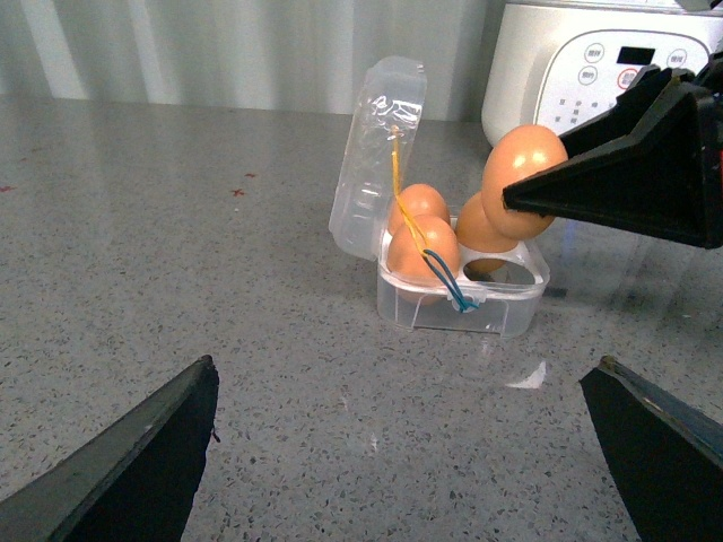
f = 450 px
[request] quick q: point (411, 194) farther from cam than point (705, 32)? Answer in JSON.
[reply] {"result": false}
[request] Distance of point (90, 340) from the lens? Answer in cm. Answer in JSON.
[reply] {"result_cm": 24.7}
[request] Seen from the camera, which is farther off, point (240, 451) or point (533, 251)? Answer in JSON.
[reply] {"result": "point (533, 251)"}
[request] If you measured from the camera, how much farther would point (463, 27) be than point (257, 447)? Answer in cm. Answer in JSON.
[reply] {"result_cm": 46.0}
